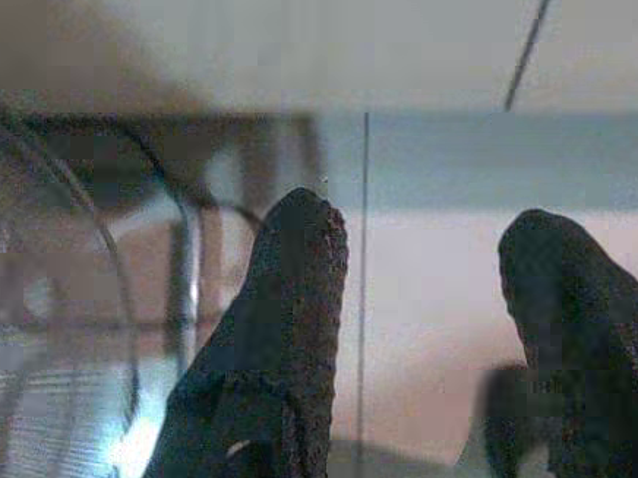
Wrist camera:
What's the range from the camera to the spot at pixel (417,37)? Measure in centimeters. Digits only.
42.4
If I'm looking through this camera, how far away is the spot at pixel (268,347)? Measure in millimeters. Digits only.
67
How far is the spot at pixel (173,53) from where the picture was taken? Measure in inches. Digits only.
19.1
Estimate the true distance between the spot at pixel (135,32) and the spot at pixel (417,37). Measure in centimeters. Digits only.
21.3
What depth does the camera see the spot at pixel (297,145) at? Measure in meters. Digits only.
0.679
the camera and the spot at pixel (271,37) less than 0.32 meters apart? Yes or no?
no
